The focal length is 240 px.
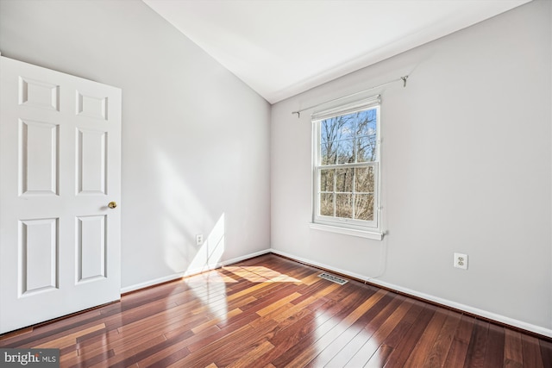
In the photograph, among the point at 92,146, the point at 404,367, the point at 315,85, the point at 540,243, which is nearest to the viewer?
the point at 404,367

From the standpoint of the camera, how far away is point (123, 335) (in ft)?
5.62

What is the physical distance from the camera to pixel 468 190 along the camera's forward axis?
2002mm

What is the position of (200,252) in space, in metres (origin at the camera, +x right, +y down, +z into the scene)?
(-0.93, 0.85, 2.93)

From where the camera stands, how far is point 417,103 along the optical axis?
227 centimetres

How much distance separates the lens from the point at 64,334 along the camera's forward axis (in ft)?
5.63

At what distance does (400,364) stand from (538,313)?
119 centimetres

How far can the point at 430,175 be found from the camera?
2.20m

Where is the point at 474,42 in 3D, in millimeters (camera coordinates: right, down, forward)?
(1647, -1172, 1976)

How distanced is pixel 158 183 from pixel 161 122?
2.16ft

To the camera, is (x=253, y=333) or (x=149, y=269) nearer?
(x=253, y=333)

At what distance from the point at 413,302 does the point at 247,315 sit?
1.52 meters

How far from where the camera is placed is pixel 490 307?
1.90 meters

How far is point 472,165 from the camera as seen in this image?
1.99 meters

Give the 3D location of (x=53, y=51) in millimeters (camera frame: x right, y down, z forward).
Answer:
(-1866, -1112, 1996)

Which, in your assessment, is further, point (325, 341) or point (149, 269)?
point (149, 269)

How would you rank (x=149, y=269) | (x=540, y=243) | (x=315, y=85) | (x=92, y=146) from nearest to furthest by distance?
(x=540, y=243) → (x=92, y=146) → (x=149, y=269) → (x=315, y=85)

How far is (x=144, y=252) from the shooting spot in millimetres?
2480

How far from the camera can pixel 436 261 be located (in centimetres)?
216

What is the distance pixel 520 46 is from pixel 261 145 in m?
2.82

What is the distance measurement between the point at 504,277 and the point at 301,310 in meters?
1.61

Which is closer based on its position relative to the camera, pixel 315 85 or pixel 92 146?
pixel 92 146

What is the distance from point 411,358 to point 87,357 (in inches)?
79.9
